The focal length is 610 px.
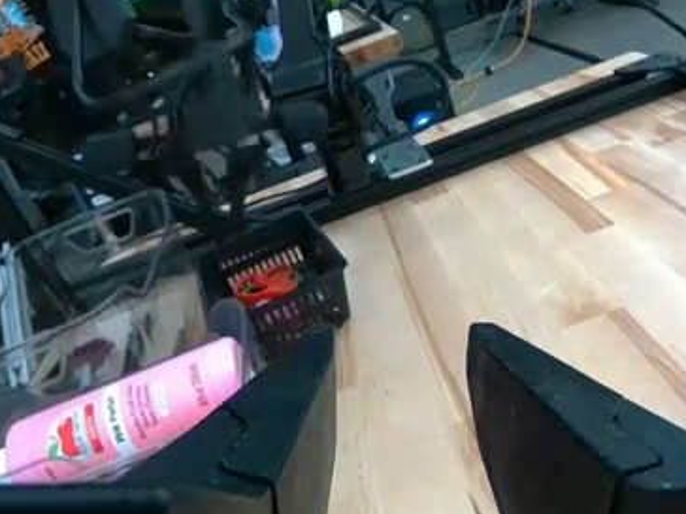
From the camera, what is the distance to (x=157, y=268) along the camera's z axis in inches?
24.40

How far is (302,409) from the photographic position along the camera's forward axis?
0.247 ft

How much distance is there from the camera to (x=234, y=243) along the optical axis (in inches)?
23.54

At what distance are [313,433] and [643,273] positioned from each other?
1.269ft

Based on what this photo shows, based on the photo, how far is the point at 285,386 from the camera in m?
0.082

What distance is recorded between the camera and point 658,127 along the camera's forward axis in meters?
0.587

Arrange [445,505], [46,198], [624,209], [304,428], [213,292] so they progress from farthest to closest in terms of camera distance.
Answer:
1. [46,198]
2. [213,292]
3. [624,209]
4. [445,505]
5. [304,428]

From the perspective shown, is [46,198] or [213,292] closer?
[213,292]

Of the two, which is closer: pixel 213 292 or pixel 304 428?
pixel 304 428

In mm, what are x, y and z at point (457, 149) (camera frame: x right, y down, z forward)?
(127, -119, 680)

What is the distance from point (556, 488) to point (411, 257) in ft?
1.564

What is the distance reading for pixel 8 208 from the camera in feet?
2.103

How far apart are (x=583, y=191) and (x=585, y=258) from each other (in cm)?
10.9

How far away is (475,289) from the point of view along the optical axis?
0.467m

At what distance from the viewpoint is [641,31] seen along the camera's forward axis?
3.383 meters

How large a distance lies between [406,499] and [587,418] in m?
0.280

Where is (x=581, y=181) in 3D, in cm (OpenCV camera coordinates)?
(21.6, -6.8, 55.0)

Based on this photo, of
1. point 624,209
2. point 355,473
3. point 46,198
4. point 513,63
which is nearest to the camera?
point 355,473

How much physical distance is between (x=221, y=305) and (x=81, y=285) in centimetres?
34.8

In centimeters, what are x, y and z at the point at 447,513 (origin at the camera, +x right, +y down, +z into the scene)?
(5.3, 13.0, 30.9)

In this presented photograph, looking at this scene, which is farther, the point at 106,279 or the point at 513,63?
the point at 513,63

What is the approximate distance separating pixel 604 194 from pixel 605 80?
0.841ft

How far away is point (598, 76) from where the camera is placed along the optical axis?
0.723 meters
